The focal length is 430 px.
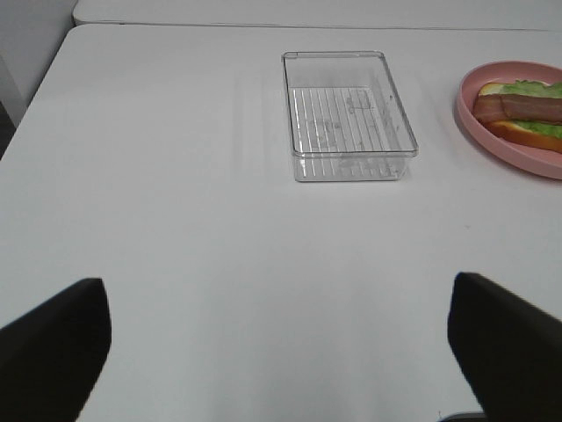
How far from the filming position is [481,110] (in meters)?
0.543

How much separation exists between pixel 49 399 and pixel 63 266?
0.348 m

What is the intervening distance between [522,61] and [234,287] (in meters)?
0.503

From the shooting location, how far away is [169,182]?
477mm

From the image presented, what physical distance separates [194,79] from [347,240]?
0.321 metres

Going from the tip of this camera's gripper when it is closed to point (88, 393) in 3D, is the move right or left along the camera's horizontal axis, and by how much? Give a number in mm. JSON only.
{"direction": "left", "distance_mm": 47}

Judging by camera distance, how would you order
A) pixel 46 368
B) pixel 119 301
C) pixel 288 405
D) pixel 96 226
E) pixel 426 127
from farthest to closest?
1. pixel 426 127
2. pixel 96 226
3. pixel 119 301
4. pixel 288 405
5. pixel 46 368

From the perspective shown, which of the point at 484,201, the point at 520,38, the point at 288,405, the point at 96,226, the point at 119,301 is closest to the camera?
the point at 288,405

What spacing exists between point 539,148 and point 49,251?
55.4 cm

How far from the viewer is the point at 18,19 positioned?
55.2 centimetres

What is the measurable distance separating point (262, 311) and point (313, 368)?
64 millimetres

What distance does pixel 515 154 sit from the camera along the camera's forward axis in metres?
0.490

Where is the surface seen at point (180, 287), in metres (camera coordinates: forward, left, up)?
(0.396, 0.090, -0.087)

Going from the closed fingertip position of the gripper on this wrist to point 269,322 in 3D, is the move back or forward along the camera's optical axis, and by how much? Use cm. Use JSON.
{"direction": "forward", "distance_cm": 25.6}

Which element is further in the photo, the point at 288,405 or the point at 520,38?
the point at 520,38

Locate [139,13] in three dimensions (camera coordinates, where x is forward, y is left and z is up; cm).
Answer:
(70.9, 22.7, 28.8)

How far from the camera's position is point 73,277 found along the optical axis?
39.8 cm

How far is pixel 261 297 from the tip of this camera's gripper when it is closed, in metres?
0.279

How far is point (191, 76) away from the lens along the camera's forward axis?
60.7 cm

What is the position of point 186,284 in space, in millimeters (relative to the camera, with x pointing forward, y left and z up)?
(397, 85, -85)

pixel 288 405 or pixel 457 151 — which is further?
pixel 457 151

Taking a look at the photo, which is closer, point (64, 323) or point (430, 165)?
point (64, 323)

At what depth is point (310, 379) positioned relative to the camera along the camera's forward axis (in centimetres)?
34.7

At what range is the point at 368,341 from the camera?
0.369 meters

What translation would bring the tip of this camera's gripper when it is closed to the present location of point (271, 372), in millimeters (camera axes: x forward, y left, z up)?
(228, 6, -113)

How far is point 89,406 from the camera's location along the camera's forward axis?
0.328 m

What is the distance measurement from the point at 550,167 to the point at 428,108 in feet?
0.538
